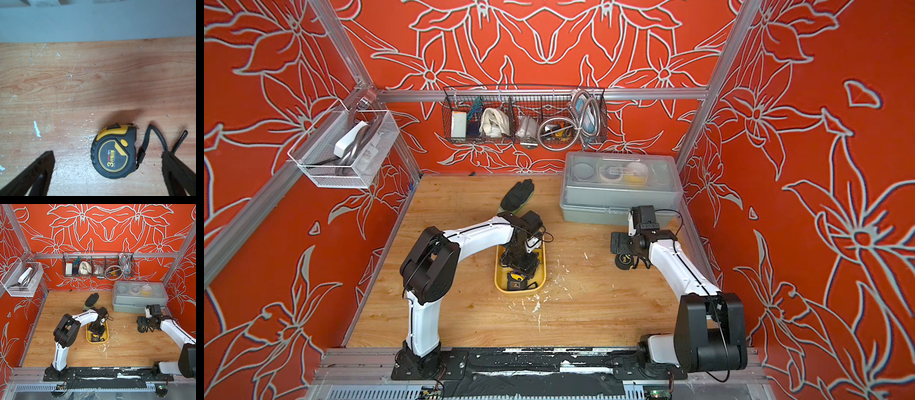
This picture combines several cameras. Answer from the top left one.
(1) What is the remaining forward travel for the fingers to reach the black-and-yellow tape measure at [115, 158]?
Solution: 32 mm
